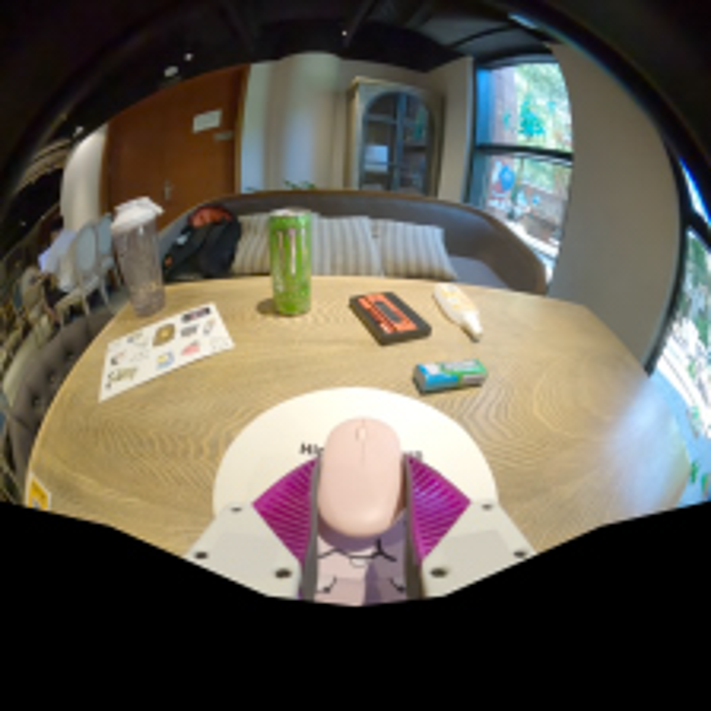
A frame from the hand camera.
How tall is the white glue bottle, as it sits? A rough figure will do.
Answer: It's 0.02 m tall.
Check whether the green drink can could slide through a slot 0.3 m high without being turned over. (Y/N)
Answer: Y
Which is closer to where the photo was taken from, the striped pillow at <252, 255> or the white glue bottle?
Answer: The white glue bottle, I think.
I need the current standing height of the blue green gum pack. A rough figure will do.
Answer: It's 0.02 m tall.
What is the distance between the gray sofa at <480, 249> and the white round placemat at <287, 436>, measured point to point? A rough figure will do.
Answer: Best guess: 1.50 m.
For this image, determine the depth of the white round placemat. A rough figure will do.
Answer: It's 0.24 m away.
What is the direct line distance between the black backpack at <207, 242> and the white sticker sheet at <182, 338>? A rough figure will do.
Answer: Estimated: 0.99 m.
